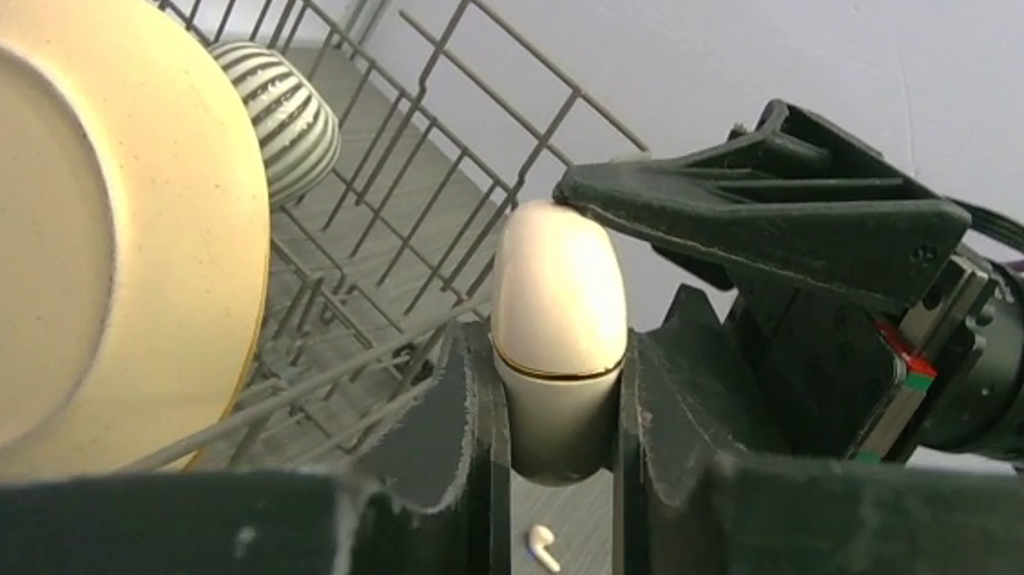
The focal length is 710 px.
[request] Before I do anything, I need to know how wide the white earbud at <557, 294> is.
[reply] Close to 0.8 inches.
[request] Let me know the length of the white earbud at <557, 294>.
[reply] I'd guess 1.9 inches.
